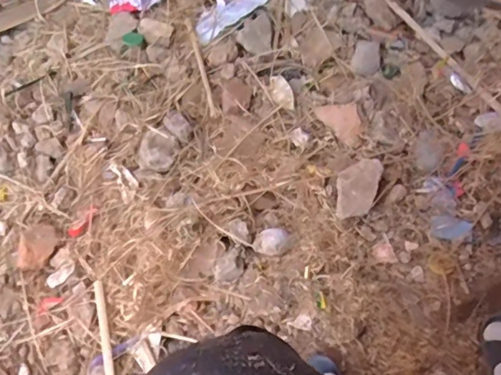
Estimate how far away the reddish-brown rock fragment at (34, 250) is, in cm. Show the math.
Endpoints: (37, 224), (37, 269)
Real size ≈ 7.6 cm
Size in the image = 269 − 224 = 45 px
Focal length ≈ 500 px
Distance = focal length × real size / size in the image = 500 × 7.6 / 45 = 84.4 cm
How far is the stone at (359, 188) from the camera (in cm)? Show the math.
Endpoints: (361, 160), (361, 216)
Real size ≈ 9.1 cm
Size in the image = 216 − 160 = 56 px
Distance = focal length × real size / size in the image = 500 × 9.1 / 56 = 81.2 cm
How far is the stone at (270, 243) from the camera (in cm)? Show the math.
Endpoints: (252, 243), (292, 243)
Real size ≈ 6.2 cm
Size in the image = 292 − 252 = 40 px
Distance = focal length × real size / size in the image = 500 × 6.2 / 40 = 77.5 cm
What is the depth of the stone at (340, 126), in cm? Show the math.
Endpoints: (316, 116), (359, 116)
Real size ≈ 7.7 cm
Size in the image = 359 − 316 = 43 px
Distance = focal length × real size / size in the image = 500 × 7.7 / 43 = 89.5 cm
